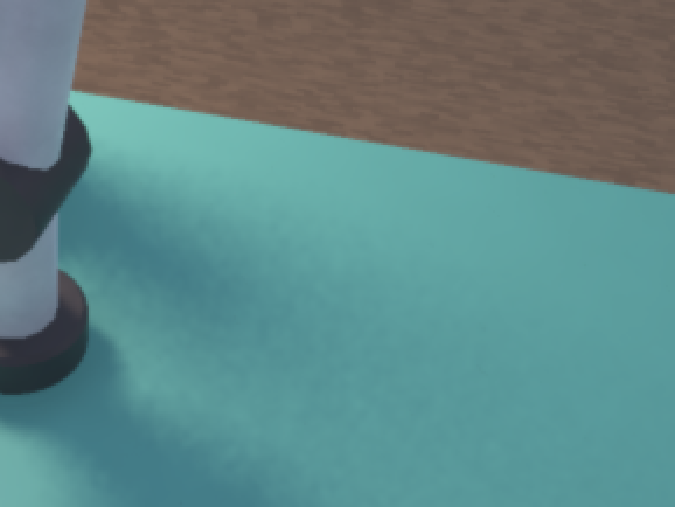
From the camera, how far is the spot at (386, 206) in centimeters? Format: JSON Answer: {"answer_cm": 110.9}
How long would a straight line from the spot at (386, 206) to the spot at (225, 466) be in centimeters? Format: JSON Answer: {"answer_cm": 28.3}
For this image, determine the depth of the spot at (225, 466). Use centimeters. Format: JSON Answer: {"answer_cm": 90.8}
